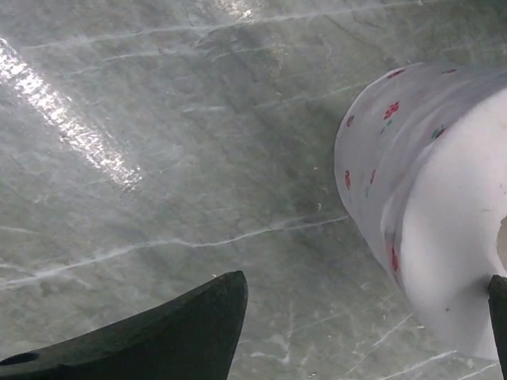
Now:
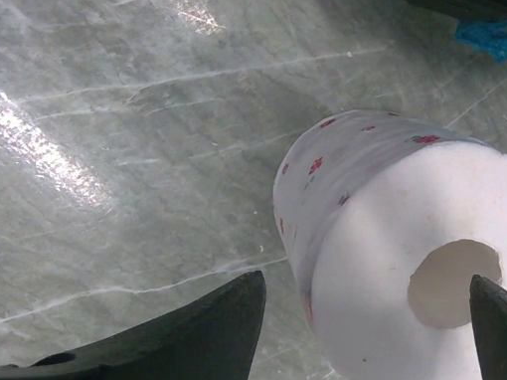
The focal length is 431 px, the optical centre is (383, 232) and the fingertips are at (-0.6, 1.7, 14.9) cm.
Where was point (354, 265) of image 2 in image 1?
[448, 203]
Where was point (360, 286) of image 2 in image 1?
[451, 228]
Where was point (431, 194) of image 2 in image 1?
out of view
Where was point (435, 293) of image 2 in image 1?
out of view
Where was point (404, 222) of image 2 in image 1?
[502, 159]
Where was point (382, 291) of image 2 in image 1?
[472, 235]
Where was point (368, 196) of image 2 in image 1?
[467, 127]
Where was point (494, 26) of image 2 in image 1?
out of view
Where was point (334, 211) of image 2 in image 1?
[428, 144]
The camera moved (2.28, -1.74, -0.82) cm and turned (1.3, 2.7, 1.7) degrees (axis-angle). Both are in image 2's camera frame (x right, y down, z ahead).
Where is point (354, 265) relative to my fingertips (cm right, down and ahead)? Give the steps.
In image 1: (448, 203)
Lens distortion: small
With the camera's turn undone = (448, 203) rotated by (-1.3, -2.7, -1.7) degrees = (427, 211)
Shift in x = 427 - 354 = 73 px
Pixels from centre = 427 - 383 = 44 px
Depth = (focal length · move right - pixels from centre · move ahead) / shift = (431 · 2.28 - 44 · (-0.82)) / 73 = (982.68 - (-36.08)) / 73 = 1018.76 / 73 = 14.0 cm
Right of the camera = (x - centre x) · depth / focal length = (354 - 383) · 14.0 / 431 = -0.9 cm
Down from the camera = (y - centre y) · depth / focal length = (265 - 232) · 14.0 / 431 = 1.1 cm
From the fingertips = (right, down, depth) - fingertips = (-0.9, 1.1, 14.0) - (-0.6, 1.7, 14.9) = (-0.3, -0.6, -0.9) cm
Would the fingertips close on that exact spot? maybe
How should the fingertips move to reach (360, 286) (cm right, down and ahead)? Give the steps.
In image 1: (451, 228)
Lens distortion: small
With the camera's turn undone = (451, 228) rotated by (-1.3, -2.7, -1.7) degrees = (430, 236)
Shift in x = 430 - 360 = 70 px
Pixels from centre = 430 - 383 = 47 px
Depth = (focal length · move right - pixels from centre · move ahead) / shift = (431 · 2.28 - 47 · (-0.82)) / 70 = (982.68 - (-38.54)) / 70 = 1021.22 / 70 = 14.6 cm
Right of the camera = (x - centre x) · depth / focal length = (360 - 383) · 14.6 / 431 = -0.8 cm
Down from the camera = (y - centre y) · depth / focal length = (286 - 232) · 14.6 / 431 = 1.8 cm
From the fingertips = (right, down, depth) - fingertips = (-0.8, 1.8, 14.6) - (-0.6, 1.7, 14.9) = (-0.2, 0.1, -0.3) cm
Would the fingertips close on that exact spot? yes
